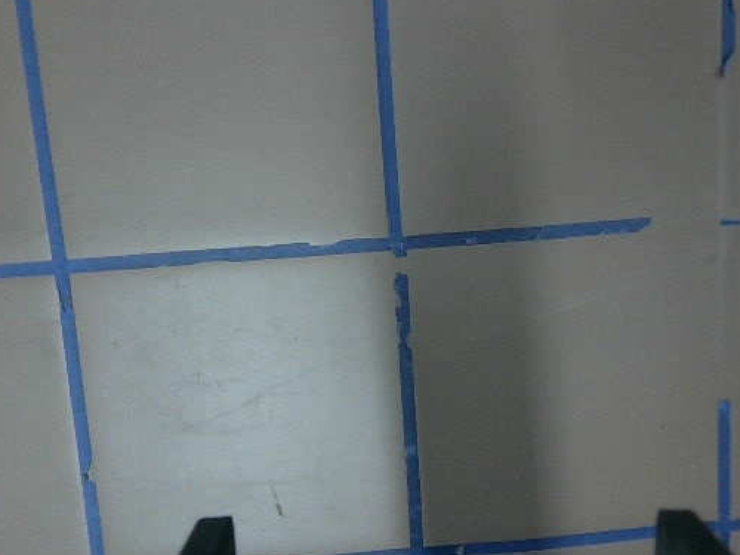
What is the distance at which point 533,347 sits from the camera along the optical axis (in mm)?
507

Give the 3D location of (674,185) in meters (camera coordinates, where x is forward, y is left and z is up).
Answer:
(0.488, -0.218, 0.066)

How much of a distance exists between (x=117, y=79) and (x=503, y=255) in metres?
0.292

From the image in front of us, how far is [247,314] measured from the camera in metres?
0.502

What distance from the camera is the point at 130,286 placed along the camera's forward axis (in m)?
0.498

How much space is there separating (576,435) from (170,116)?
1.227 feet

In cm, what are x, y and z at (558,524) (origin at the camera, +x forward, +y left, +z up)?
(53.0, -14.6, -19.1)

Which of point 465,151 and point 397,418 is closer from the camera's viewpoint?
point 465,151

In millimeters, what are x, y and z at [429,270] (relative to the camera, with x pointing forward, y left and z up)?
(497, -43, 5)

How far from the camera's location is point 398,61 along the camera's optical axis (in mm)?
472

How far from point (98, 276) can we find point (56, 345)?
0.060 meters

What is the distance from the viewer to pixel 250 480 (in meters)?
0.522

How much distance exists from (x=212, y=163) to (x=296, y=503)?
0.259 m

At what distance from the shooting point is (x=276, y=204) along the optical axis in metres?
0.489

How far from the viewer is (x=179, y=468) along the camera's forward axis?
520 millimetres

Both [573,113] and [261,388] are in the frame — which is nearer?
[573,113]

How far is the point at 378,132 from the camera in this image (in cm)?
48.1

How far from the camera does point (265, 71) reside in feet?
1.551

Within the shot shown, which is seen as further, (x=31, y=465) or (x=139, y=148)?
(x=31, y=465)

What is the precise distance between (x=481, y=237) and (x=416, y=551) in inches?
9.69

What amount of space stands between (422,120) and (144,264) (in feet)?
0.722
